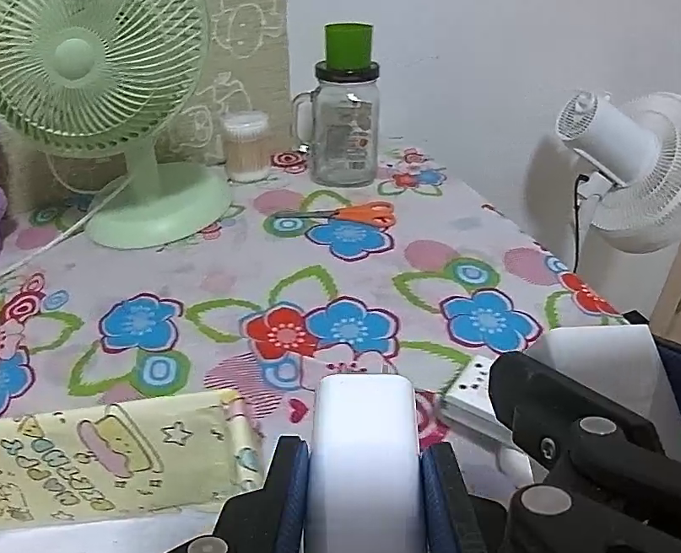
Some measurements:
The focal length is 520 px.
From the viewpoint of this photo, the spot at pixel x=261, y=430 is 32.4 centimetres away.
The spot at pixel x=434, y=343 lies at roughly 39.1 centimetres from the camera.
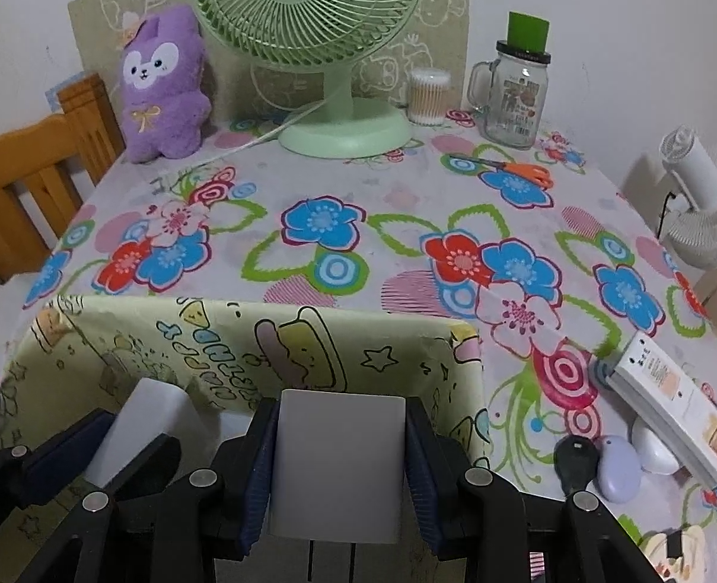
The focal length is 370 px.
From the viewpoint of this photo, the spot at pixel x=418, y=448 is 8.8 centimetres away.
The spot at pixel x=347, y=218 lies at roughly 32.2 centimetres from the camera.
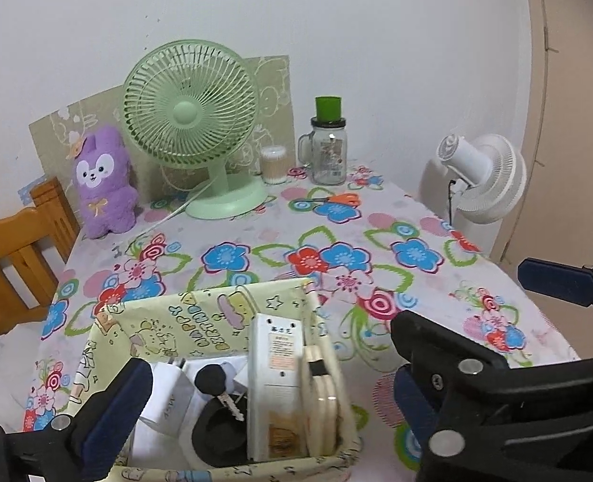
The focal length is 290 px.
From the viewpoint of this photo, the spot at pixel x=282, y=216 is 51.9 centimetres away.
The spot at pixel x=128, y=223 lies at roughly 52.0 centimetres from the camera.
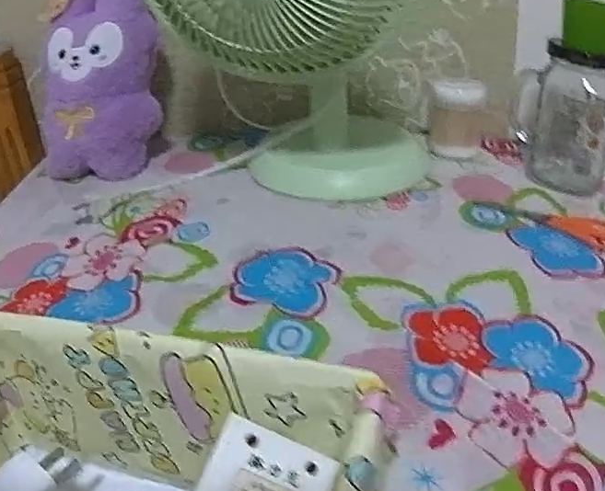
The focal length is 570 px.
From the viewpoint of this photo, the spot at pixel x=217, y=210 is 48.7 centimetres away.
The spot at pixel x=55, y=52 lies at roughly 53.3 centimetres from the camera.
